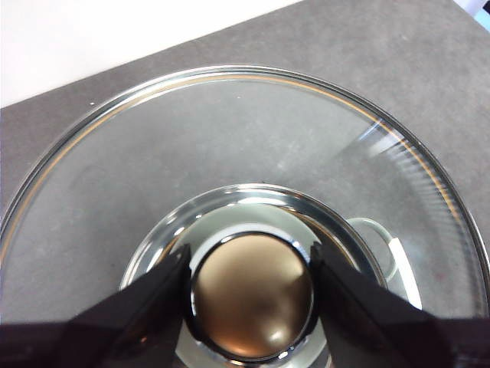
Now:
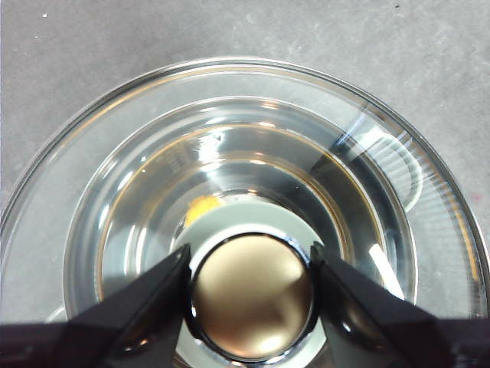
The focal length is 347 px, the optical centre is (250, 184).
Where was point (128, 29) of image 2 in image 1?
[161, 122]
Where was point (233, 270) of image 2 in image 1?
moved
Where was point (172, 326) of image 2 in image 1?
on the gripper
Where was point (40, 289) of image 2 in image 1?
hidden
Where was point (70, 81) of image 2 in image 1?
[109, 159]
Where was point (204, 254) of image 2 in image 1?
moved
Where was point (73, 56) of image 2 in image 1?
[114, 139]
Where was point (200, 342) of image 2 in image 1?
moved
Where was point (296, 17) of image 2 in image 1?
[295, 123]
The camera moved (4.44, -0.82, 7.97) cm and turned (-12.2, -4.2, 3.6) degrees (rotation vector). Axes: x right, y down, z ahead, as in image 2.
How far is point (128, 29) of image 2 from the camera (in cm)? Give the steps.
In image 1: (161, 122)
Lens distortion: small
Corrected for the turn = (161, 122) rotated by (12.2, 4.2, -3.6) degrees = (177, 49)
Parallax in x = 177 - 128 = 49 px
Pixels from centre = 177 - 250 = -73 px
Depth = (focal length * move right - pixels from centre * move ahead) / parallax = (347 * 4.44 - (-73) * 7.97) / 49 = (1540.68 - (-581.81)) / 49 = 2122.49 / 49 = 43.3 cm
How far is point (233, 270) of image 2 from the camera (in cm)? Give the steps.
In image 1: it moved, so can't triangulate
Estimated depth ≈ 10.5 cm
